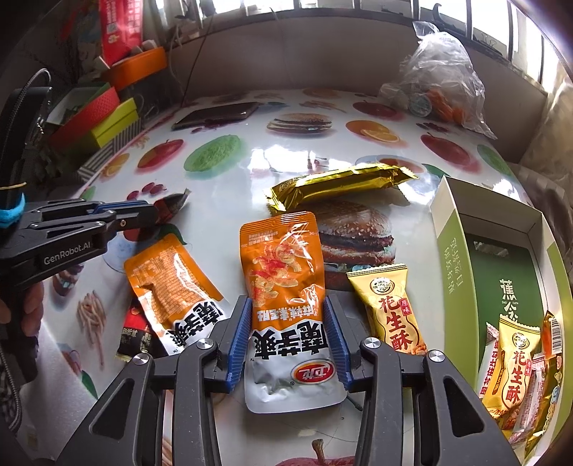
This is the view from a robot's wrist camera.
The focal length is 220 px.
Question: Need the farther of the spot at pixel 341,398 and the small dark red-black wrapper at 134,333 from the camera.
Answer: The small dark red-black wrapper at 134,333.

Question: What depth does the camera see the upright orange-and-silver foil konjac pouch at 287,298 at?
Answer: 11.7 centimetres.

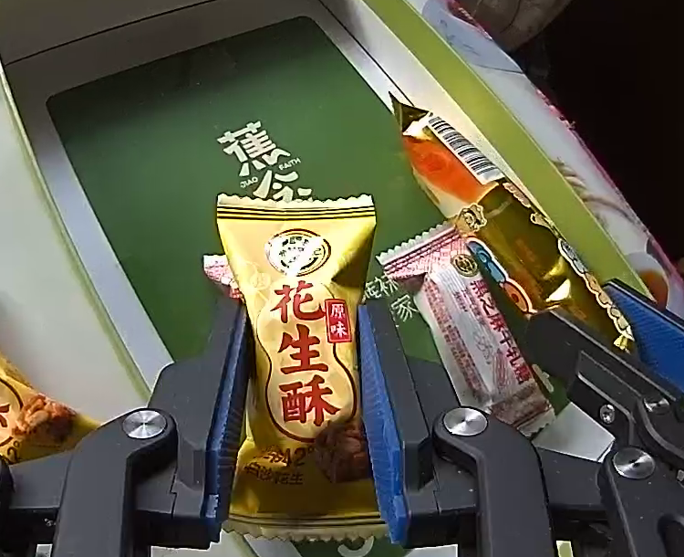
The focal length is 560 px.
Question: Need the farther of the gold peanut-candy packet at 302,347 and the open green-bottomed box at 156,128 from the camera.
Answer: The open green-bottomed box.

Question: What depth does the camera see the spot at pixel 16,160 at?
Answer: 16.4 centimetres.

